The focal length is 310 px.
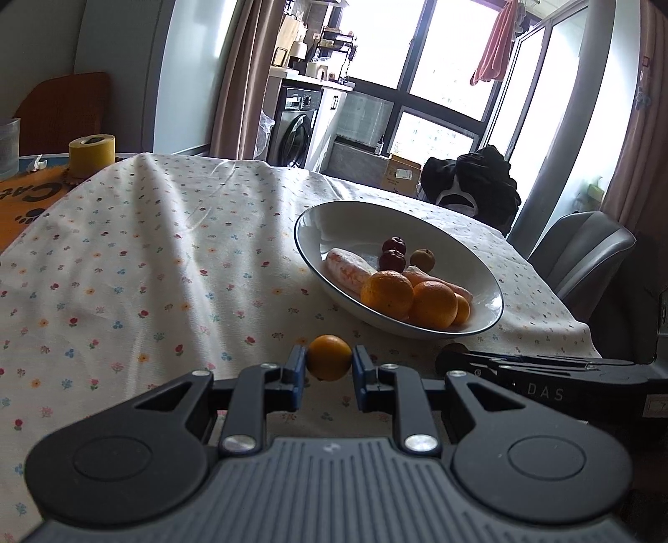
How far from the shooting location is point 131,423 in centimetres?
5.7

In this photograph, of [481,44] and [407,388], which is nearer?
[407,388]

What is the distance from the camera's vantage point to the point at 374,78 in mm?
2384

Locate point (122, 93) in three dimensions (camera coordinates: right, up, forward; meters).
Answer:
(-0.646, 0.579, 0.678)

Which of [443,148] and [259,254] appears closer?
[259,254]

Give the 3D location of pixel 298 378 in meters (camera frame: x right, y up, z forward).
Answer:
(-0.011, -0.034, 0.103)

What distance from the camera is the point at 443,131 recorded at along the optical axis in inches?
96.81

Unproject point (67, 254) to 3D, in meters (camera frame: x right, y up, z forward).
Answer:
(-0.232, 0.021, 0.201)

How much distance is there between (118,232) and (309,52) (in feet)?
9.25

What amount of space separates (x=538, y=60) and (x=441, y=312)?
6.957 ft

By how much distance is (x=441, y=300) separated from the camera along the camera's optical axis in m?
0.22

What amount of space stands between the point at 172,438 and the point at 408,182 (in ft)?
8.18

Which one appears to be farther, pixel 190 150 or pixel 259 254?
pixel 190 150

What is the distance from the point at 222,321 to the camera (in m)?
0.20

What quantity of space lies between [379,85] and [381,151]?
641 millimetres

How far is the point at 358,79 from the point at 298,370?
9.672ft

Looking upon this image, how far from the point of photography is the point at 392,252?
0.30 metres

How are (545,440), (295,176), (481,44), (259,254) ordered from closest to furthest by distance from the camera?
(545,440), (259,254), (295,176), (481,44)

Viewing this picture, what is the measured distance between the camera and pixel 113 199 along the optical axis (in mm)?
290

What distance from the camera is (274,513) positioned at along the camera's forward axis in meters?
0.04

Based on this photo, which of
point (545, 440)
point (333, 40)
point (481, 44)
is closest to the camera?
point (545, 440)

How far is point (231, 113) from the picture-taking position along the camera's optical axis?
1034 mm

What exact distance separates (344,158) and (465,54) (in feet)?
5.00
